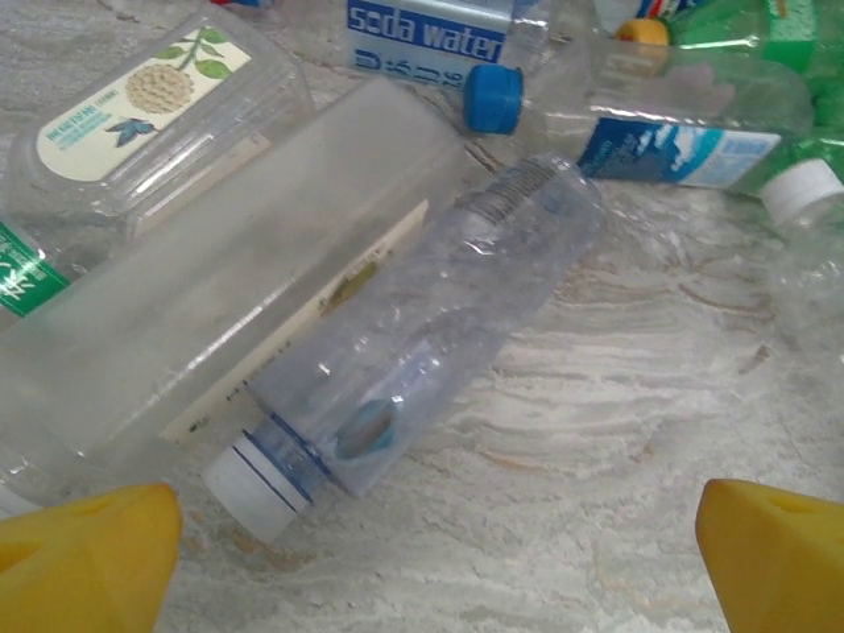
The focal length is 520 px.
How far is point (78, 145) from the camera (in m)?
0.17
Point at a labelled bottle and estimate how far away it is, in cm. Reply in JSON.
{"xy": [642, 112], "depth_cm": 22.7}
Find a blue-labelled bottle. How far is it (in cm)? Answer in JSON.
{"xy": [383, 365], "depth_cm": 17.2}
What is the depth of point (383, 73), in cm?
27.1
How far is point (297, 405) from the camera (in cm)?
16.1
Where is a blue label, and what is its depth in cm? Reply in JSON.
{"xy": [625, 150], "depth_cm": 24.0}
